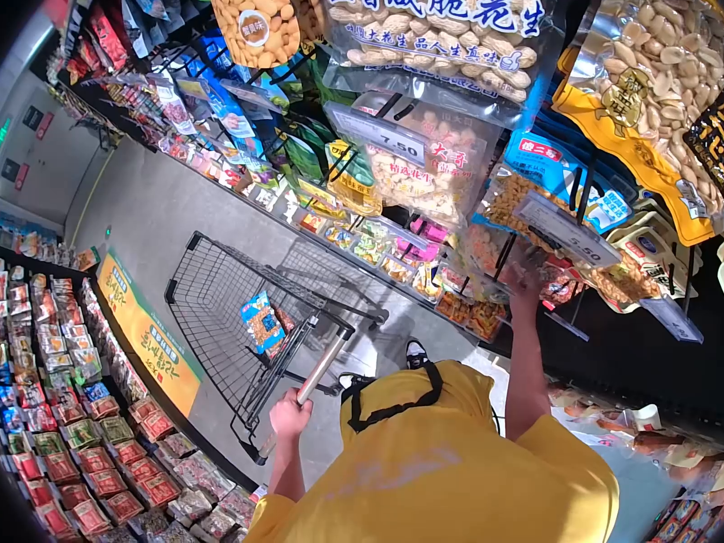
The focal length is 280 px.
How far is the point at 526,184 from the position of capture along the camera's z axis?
28.8cm

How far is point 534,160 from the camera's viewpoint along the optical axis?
9.77 inches

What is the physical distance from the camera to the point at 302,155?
0.668 meters

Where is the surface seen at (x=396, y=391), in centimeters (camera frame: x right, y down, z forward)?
(6.5, 23.2, 50.0)

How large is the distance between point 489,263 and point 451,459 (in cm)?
44.9

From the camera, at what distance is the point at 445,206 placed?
42.3cm

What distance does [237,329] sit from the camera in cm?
112.7

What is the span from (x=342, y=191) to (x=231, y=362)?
28.46 inches

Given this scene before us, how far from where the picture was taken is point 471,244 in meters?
0.620

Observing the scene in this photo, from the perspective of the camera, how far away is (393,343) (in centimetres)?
139.9

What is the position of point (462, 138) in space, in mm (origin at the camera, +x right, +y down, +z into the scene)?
(123, -165, 302)

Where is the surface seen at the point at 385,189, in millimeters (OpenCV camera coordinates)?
(38, -133, 436)

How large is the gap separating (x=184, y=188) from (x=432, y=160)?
7.110ft

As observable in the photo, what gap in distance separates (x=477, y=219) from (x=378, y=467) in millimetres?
390

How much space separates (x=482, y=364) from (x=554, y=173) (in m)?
1.242

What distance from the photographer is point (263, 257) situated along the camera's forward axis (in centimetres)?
159.2

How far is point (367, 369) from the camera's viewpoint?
55.48 inches
